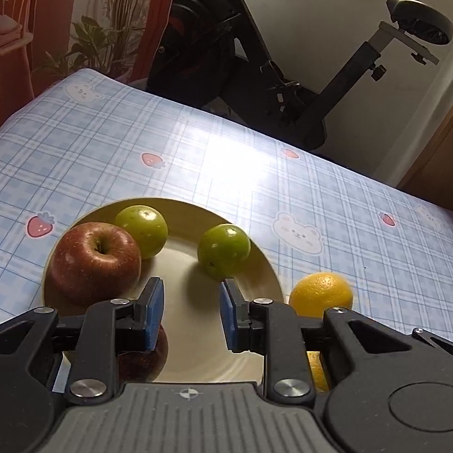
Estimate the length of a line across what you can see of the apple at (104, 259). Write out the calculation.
Actual size ≈ 6.4 cm
Edge pixels: (50, 275), (139, 249)
Apparent size = √((139 - 50)² + (275 - 249)²) = 93 px
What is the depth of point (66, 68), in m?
0.839
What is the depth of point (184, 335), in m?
0.255
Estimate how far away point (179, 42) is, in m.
1.131
